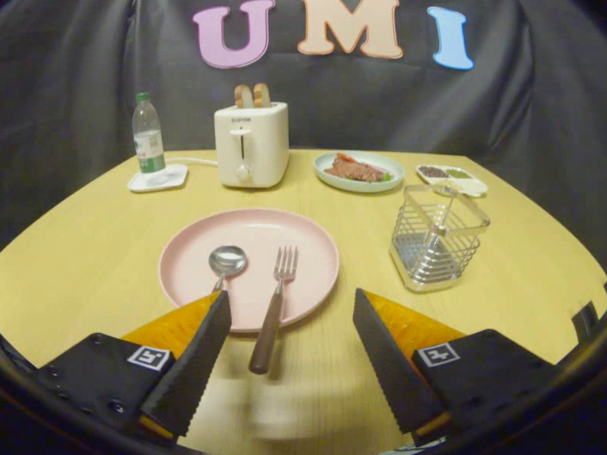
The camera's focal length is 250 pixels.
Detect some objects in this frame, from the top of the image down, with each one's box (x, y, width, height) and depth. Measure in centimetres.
1. plastic bottle: [132, 93, 34, 81], 44.8 cm
2. white toaster: [214, 102, 75, 86], 45.0 cm
3. light blue plate: [314, 150, 91, 43], 60.9 cm
4. cooked meat: [325, 157, 59, 26], 52.7 cm
5. white divided dish: [417, 164, 71, 33], 47.6 cm
6. white divided dish: [127, 164, 61, 28], 55.7 cm
7. pink plate: [159, 209, 180, 123], 26.2 cm
8. spoon: [209, 246, 38, 46], 28.4 cm

